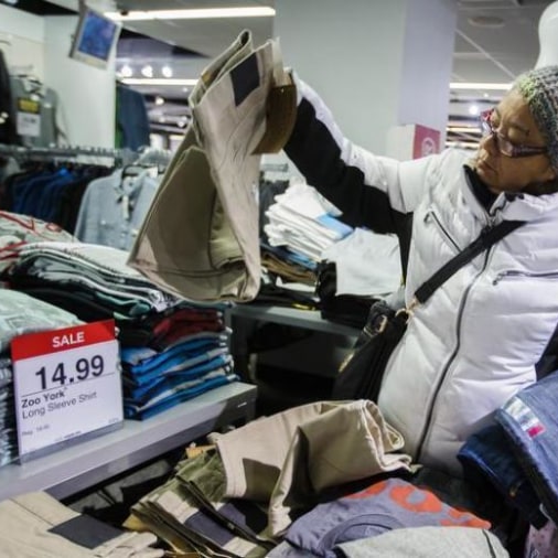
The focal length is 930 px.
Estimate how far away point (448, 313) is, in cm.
181.0
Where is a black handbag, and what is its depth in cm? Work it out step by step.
Position in the image: (395, 324)
Endpoints: (333, 397), (503, 221)
Span in the image = √((503 - 333)² + (397 - 221)²) = 245 px
Actual span ≈ 51.2 cm
Distance = focal length × actual span / span in the image = 930 × 51.2 / 245 = 194.4 cm
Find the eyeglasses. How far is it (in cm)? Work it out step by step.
Position in the image: (505, 141)
Endpoints: (480, 117), (540, 154)
Span in the image = √((540 - 480)² + (154 - 117)²) = 70 px
Actual span ≈ 13.9 cm
Distance = focal length × actual span / span in the image = 930 × 13.9 / 70 = 184.7 cm
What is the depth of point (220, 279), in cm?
174.9
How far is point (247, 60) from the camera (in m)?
1.57
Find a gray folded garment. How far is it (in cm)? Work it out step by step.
Position in the image: (90, 271)
Endpoints: (20, 251), (181, 300)
Span in the image = √((181 - 20)² + (300 - 251)²) = 168 px
Actual span ≈ 35.2 cm
Distance = focal length × actual span / span in the image = 930 × 35.2 / 168 = 194.9 cm
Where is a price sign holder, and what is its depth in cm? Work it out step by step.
Position in the image: (66, 387)
Endpoints: (33, 458), (96, 322)
Span in the image = √((96 - 33)² + (458 - 322)²) = 150 px
Actual span ≈ 27.6 cm
Distance = focal length × actual span / span in the image = 930 × 27.6 / 150 = 171.1 cm
